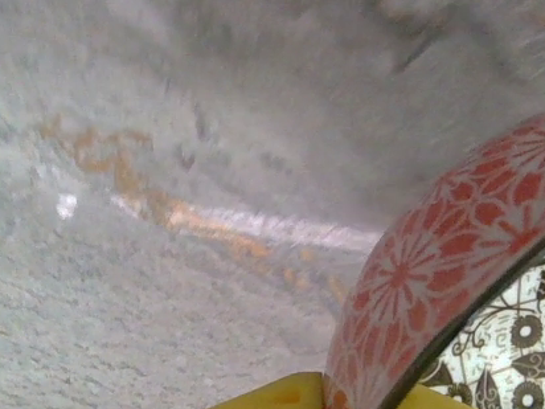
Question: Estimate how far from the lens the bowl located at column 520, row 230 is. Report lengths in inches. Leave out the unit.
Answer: 2.3

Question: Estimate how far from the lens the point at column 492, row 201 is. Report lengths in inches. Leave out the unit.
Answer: 2.6

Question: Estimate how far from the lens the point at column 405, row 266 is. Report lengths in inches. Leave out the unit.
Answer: 2.8

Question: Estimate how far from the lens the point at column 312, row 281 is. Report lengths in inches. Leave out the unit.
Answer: 6.6

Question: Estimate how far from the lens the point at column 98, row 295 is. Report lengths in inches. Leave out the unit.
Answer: 6.5

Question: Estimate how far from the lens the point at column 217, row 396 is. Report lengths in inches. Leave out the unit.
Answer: 7.4

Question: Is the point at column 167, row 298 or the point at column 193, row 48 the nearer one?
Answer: point at column 193, row 48

